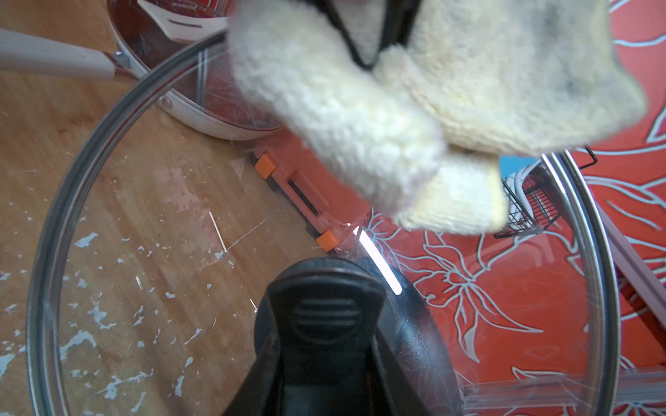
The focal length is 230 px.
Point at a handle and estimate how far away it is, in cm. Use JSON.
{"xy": [52, 51], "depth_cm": 22.6}
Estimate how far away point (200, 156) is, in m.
0.406
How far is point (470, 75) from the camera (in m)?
0.078
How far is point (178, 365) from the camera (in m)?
0.251
